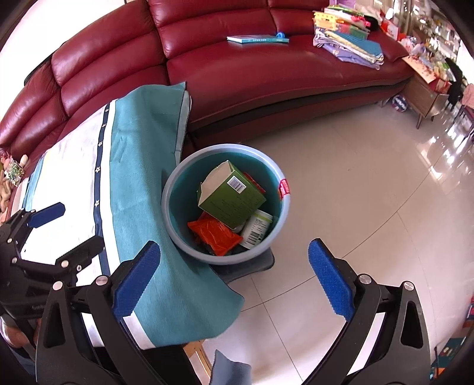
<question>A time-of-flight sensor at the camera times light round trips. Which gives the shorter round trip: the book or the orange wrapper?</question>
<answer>the orange wrapper</answer>
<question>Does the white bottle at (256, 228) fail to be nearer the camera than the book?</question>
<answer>no</answer>
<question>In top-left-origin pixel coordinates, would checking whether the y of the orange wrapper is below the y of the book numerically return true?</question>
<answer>no</answer>
